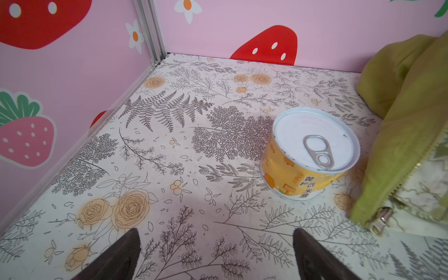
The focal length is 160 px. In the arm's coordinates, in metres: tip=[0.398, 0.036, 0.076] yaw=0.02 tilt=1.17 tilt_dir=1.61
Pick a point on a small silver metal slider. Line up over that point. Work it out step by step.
Small silver metal slider: pixel (381, 222)
Spot straight below the gripper: (219, 255)
Gap right in the picture ≈ 0.155 m
Gap up in the picture ≈ 0.022 m
Picture right, in the arm's axes = (cos(yaw), sin(yaw)) = (cos(0.02), sin(0.02)) = (1.000, 0.020)
Picture up, in the arm's axes = (-sin(yaw), cos(yaw)) = (-0.020, 1.000)
Move = gap right * picture right + gap up * picture up = 0.155 * (1.000, 0.020) + 0.022 * (-0.020, 1.000) = (0.155, 0.025) m
New position = tip + move = (0.398, 0.036) + (0.155, 0.025) = (0.553, 0.061) m
Distance to move = sqrt(0.155^2 + 0.025^2) = 0.157 m
Lined up to begin with (within 0.02 m)? 0.157 >= 0.02, so no
